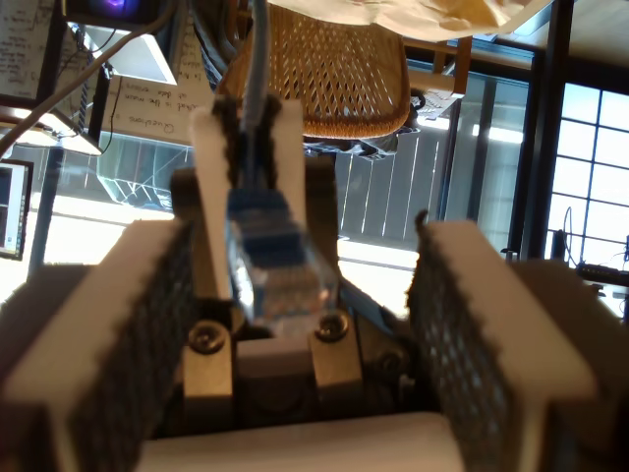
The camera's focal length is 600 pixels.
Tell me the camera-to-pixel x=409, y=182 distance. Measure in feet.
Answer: 10.7 ft
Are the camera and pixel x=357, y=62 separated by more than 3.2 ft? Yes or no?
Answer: yes
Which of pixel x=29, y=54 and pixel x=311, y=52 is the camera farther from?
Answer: pixel x=29, y=54
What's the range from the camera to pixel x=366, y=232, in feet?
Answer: 10.8 ft
